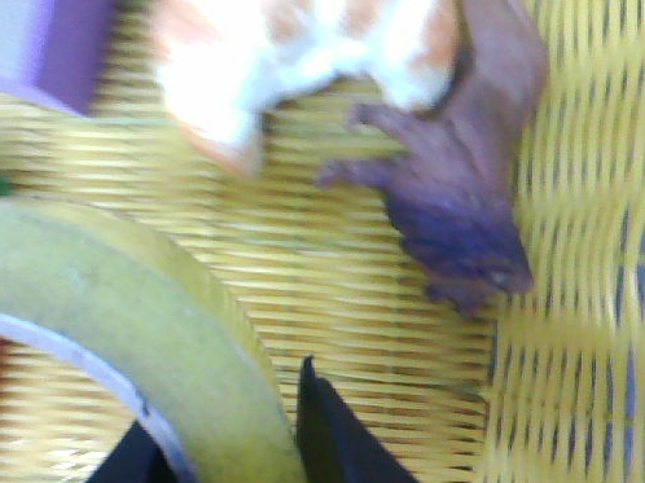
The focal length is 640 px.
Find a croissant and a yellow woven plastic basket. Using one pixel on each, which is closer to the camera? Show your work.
Croissant: pixel (248, 35), depth ≈ 19.4 cm
Yellow woven plastic basket: pixel (514, 409), depth ≈ 22.2 cm
Comparison: 19.4 < 22.2
Closer to the camera: croissant
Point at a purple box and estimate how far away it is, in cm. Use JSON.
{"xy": [20, 29], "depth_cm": 18.0}
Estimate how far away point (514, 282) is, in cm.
21.1
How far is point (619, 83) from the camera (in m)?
0.192
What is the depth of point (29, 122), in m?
0.246
